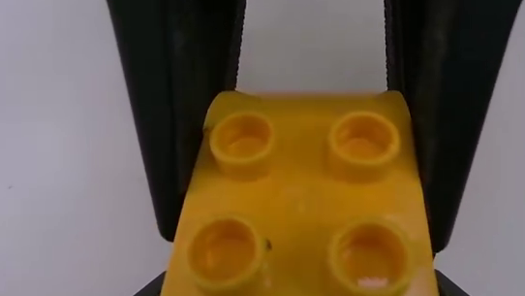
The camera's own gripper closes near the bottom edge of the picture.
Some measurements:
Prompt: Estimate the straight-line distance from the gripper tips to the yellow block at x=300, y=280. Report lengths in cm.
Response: ~4.5 cm

